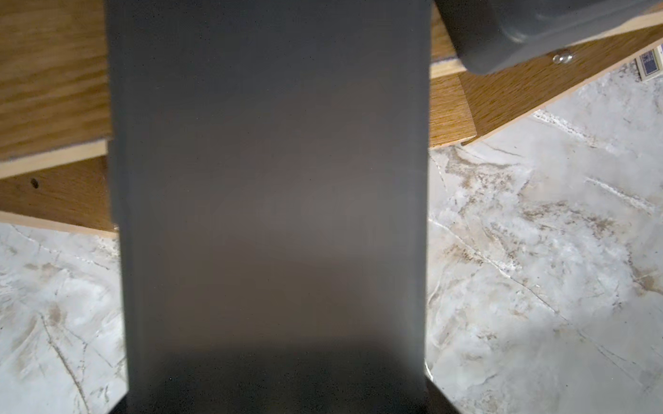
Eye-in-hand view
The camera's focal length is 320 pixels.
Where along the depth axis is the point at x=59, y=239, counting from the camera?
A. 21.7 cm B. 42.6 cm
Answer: A
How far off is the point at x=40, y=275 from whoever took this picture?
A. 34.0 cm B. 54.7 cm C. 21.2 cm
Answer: C
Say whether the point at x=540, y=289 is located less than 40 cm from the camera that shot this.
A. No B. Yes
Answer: B
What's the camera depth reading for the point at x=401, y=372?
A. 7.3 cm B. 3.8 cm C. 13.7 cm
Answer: A
